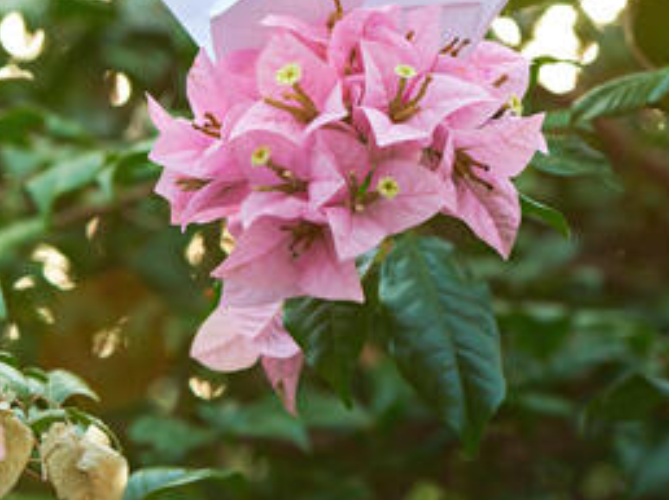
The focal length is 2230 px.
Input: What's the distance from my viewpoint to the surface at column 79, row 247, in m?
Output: 1.084 m
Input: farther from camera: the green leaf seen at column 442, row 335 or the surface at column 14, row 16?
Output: the surface at column 14, row 16
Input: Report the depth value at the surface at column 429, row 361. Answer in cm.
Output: 77.7 cm
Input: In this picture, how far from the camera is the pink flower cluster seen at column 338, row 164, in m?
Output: 0.702 m
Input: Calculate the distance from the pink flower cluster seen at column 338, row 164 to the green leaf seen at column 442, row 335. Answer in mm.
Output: 113 mm
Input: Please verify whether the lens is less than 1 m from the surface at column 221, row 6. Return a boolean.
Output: true
